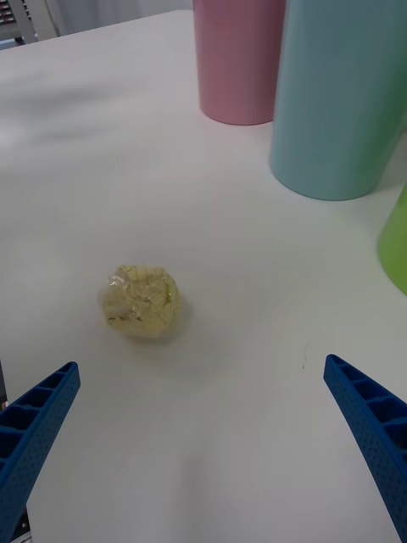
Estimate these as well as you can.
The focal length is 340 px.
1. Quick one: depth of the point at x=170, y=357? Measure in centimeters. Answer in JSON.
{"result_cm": 29.7}
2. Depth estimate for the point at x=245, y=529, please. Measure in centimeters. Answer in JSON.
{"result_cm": 22.2}
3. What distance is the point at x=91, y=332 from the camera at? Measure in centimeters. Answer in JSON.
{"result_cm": 31.6}
